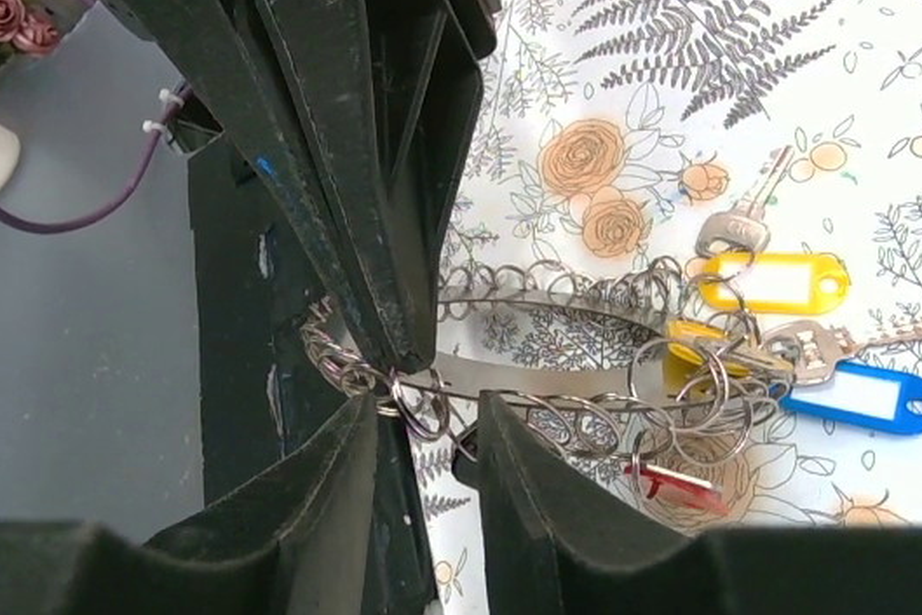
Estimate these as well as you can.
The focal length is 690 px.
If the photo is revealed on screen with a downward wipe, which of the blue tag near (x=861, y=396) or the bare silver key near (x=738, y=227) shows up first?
The bare silver key.
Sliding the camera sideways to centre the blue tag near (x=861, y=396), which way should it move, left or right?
Right.
